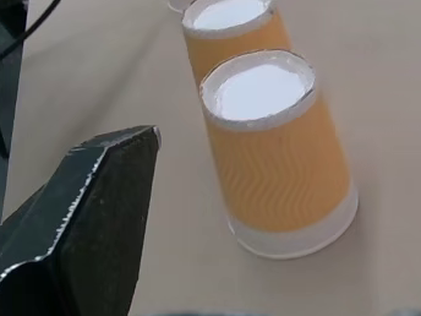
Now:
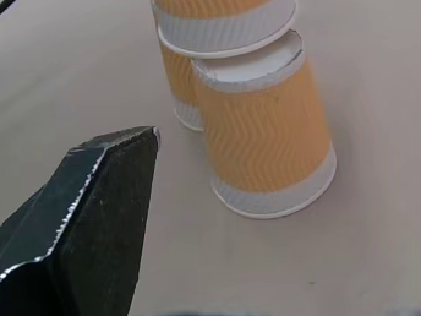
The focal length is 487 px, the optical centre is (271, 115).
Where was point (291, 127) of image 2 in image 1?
[302, 171]
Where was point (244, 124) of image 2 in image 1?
[252, 163]
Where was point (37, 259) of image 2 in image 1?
on the gripper
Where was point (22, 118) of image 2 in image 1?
[76, 121]
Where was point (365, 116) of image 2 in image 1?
[401, 156]
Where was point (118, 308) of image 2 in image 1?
on the gripper
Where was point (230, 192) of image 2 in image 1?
[244, 225]
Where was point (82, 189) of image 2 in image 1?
on the gripper
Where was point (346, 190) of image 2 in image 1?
[366, 236]
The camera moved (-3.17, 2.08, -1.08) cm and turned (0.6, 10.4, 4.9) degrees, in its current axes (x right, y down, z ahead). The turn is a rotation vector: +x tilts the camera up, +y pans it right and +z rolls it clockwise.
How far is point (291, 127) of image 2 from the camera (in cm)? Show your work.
Match in image 1: (302, 171)
Lens distortion: small
Corrected for the turn = (302, 171) rotated by (-0.6, -10.4, -4.9) degrees = (218, 177)
Disparity in x = 218 - 291 = -73 px
Pixels from centre = 218 - 271 = -53 px
Depth = (focal length · move right - pixels from centre · move ahead) / disparity = (487 · (-3.17) - (-53) · (-1.08)) / (-73) = (-1543.79 - 57.24) / (-73) = -1601.03 / (-73) = 21.9 cm
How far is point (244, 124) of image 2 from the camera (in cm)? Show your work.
Match in image 1: (252, 163)
Lens distortion: small
Corrected for the turn = (252, 163) rotated by (-0.6, -10.4, -4.9) degrees = (166, 175)
Disparity in x = 166 - 244 = -78 px
Pixels from centre = 166 - 271 = -105 px
Depth = (focal length · move right - pixels from centre · move ahead) / disparity = (487 · (-3.17) - (-105) · (-1.08)) / (-78) = (-1543.79 - 113.4) / (-78) = -1657.19 / (-78) = 21.2 cm
